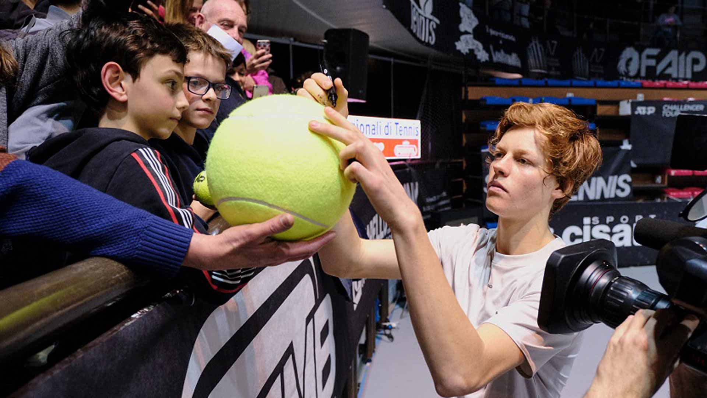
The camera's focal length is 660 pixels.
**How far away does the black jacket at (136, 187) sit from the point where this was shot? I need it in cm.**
around 112.5 centimeters

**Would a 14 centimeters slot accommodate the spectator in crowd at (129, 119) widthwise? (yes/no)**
no

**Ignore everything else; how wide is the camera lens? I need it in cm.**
around 9.1 centimeters

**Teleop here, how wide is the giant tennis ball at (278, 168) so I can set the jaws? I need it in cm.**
around 21.9 centimeters

